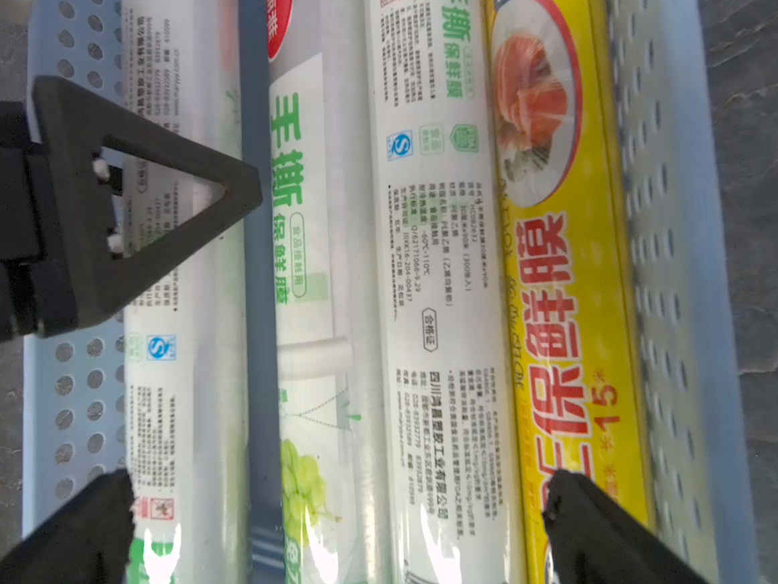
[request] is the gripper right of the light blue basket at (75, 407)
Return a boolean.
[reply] true
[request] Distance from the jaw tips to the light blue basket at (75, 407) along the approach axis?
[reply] The light blue basket at (75, 407): 99 millimetres.
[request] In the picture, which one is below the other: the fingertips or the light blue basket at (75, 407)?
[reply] The fingertips appear below the light blue basket at (75, 407) in the picture.
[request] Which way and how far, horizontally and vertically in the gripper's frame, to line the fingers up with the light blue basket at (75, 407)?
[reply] Move the gripper 126 millimetres left and 73 millimetres down.
